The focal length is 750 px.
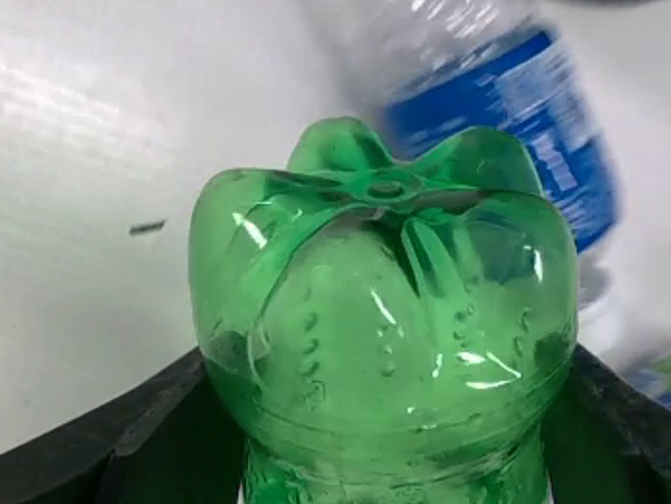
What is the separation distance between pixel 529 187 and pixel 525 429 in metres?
0.041

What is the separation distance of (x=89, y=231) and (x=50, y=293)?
23 mm

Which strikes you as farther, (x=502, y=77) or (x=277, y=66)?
(x=277, y=66)

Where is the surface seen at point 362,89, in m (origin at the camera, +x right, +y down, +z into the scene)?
(0.010, -0.059, 0.274)

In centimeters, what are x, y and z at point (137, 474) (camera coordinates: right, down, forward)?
(-2.3, 2.6, 9.1)

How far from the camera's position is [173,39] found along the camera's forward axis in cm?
25.5

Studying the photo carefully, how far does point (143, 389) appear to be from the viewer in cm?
11.4

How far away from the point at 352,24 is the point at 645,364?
19.6cm

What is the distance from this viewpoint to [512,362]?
0.349 ft

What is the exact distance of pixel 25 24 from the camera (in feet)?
0.798

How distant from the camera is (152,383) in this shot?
0.382ft

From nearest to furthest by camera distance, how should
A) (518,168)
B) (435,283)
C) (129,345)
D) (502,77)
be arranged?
(435,283) < (518,168) < (502,77) < (129,345)

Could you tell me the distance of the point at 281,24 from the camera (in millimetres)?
265

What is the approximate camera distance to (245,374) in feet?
0.353

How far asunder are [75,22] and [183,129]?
0.045 metres

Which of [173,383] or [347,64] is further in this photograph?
[347,64]

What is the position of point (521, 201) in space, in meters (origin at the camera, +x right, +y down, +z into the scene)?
(0.029, -0.008, 0.115)

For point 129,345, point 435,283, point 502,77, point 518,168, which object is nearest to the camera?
point 435,283

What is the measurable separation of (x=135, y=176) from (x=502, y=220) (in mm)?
173

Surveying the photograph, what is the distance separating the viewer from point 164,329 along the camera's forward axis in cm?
26.1

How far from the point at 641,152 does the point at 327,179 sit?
23.9 cm

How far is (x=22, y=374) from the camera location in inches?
9.84

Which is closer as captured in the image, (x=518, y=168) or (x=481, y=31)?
(x=518, y=168)
